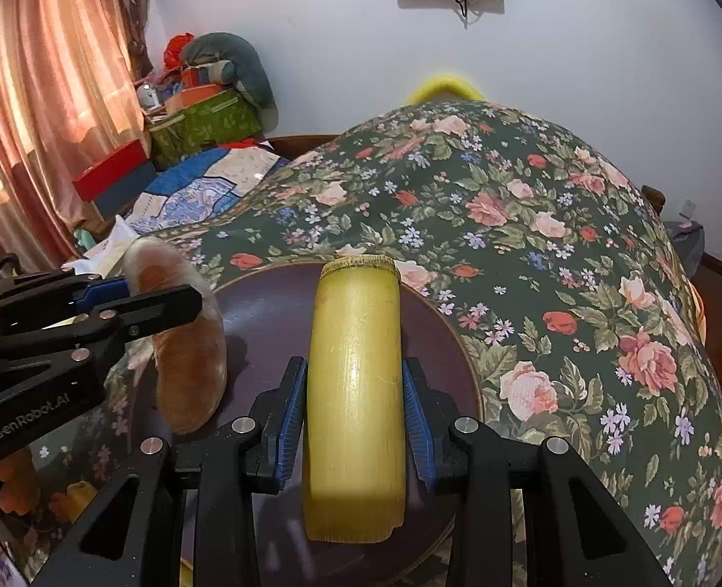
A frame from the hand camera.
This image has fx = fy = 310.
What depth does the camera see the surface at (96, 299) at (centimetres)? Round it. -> approximately 11 centimetres
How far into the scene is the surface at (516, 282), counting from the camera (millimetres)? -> approximately 213 millimetres
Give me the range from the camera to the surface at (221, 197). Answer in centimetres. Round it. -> approximately 74 centimetres
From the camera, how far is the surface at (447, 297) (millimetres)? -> approximately 218 millimetres
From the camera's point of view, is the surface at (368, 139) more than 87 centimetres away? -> no
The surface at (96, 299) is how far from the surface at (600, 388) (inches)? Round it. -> approximately 11 inches
